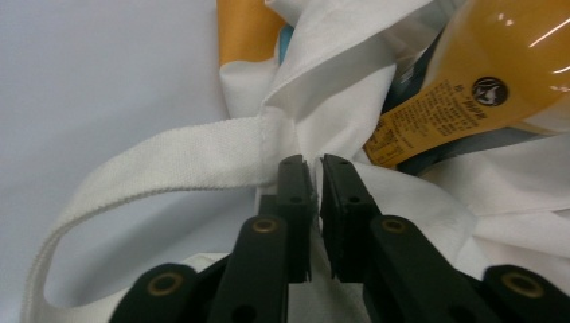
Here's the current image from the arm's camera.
Find the depth of the woven strap seen at (161,168). Reply in plain English.
Close to 8.6 cm.
What's the depth to pixel (366,18)? Reply in plain English.
Pixel (366,18) sits about 9.7 cm away.
Now determine: pixel (334,162) or pixel (339,236), which is farther from the camera? Reply in plain English.
Pixel (334,162) is deeper.
closer to camera: pixel (299,232) or pixel (89,291)? Reply in plain English.
Pixel (299,232) is closest.
